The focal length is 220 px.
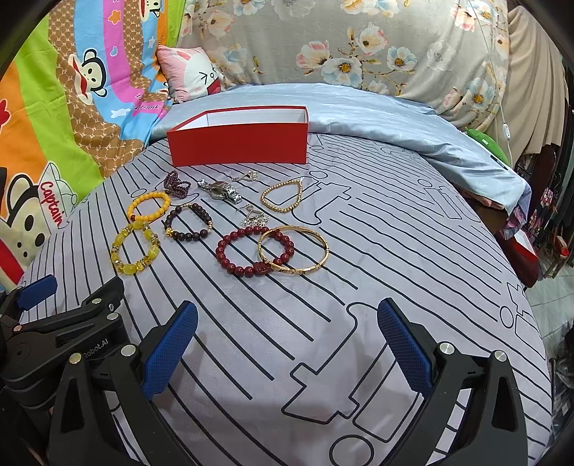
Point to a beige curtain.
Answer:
(530, 72)

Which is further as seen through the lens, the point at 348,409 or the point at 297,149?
the point at 297,149

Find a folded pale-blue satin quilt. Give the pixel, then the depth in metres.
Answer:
(377, 118), 0.544 metres

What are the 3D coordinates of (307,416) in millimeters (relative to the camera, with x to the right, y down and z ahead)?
(11, 100, 98)

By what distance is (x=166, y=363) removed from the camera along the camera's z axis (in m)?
0.071

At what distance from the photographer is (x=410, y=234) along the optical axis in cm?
21.3

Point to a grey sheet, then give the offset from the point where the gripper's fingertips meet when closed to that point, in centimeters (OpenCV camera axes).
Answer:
(358, 286), offset (5.5, 0.0, 3.9)

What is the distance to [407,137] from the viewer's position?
43.6 cm

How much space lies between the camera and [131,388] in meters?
0.044

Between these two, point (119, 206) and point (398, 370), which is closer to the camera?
point (398, 370)

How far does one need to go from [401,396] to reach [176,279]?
19.1cm

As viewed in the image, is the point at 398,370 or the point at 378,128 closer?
the point at 398,370

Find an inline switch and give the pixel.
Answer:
(506, 130)

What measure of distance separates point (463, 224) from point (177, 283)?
0.334 metres

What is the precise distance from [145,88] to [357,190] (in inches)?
33.01

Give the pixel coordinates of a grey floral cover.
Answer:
[323, 43]

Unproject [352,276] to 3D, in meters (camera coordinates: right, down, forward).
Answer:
(0.052, 0.029, 0.176)

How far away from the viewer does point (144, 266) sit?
0.582 ft

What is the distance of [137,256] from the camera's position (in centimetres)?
18.9

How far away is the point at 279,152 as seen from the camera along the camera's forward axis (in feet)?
1.045

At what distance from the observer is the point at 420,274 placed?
17.4 cm

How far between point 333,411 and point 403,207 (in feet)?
0.774
